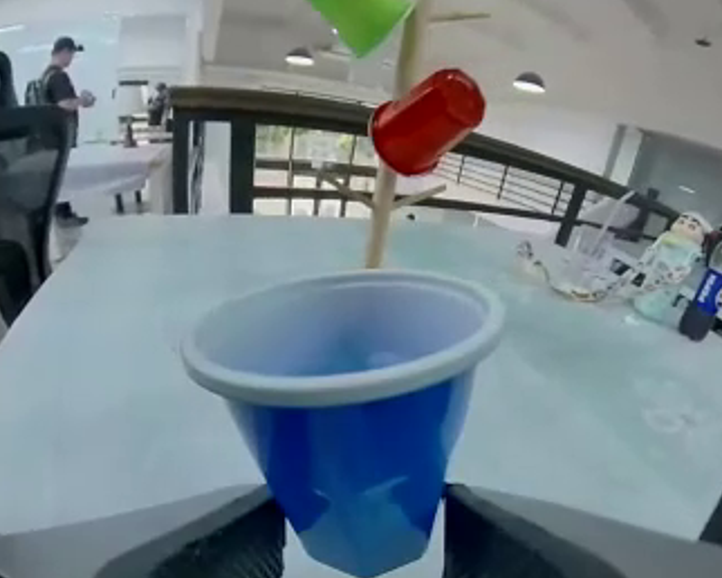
Say how much deeper point (117, 231) sits than the tree seen at (380, 225). -> 182 mm
distance camera point (602, 81) -> 4659 mm
Point (617, 431) is how far from the camera? -> 268 mm
Who's closer to the camera, point (117, 424) or point (510, 32)? -> point (117, 424)
please estimate depth for point (593, 467) -> 227 mm
What's the z-distance of point (664, 473) from the camera? -> 220 mm
